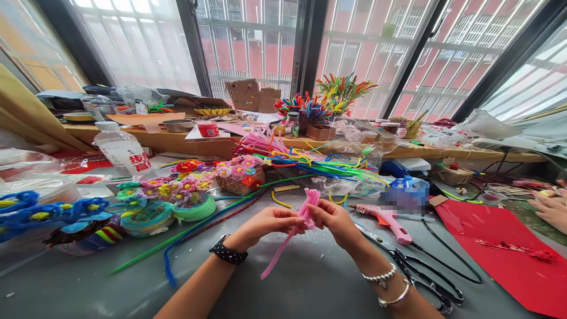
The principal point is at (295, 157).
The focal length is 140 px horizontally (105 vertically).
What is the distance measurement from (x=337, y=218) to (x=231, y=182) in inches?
11.27

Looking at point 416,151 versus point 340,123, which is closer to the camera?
point 416,151

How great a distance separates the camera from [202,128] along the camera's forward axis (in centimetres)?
45.8

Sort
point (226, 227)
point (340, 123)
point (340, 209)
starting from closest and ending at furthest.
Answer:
1. point (340, 209)
2. point (226, 227)
3. point (340, 123)

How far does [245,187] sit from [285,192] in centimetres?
12.0

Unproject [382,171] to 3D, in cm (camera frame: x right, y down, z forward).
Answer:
(38.9, 8.4, 62.7)

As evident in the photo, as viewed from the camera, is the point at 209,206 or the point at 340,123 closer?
the point at 209,206

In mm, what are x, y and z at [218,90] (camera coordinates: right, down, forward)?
(-558, -638, 1010)

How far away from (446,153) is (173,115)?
1174mm

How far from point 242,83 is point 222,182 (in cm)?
97.8

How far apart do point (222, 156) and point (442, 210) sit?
824 millimetres

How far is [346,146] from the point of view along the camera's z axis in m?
0.532

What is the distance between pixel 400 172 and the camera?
57.1cm

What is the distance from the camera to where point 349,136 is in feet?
1.843

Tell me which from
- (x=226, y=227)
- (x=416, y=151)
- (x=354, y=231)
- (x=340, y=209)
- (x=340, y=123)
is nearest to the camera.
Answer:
(x=354, y=231)

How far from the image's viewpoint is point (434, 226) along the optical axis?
0.358 meters

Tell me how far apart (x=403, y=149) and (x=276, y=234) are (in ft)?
2.044

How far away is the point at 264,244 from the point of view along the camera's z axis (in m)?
0.271

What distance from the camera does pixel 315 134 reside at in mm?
566

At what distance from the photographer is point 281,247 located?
231mm

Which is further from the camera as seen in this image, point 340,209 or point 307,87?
point 307,87

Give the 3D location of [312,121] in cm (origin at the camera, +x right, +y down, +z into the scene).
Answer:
(8.0, -22.3, 65.8)

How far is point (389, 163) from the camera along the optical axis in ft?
2.048
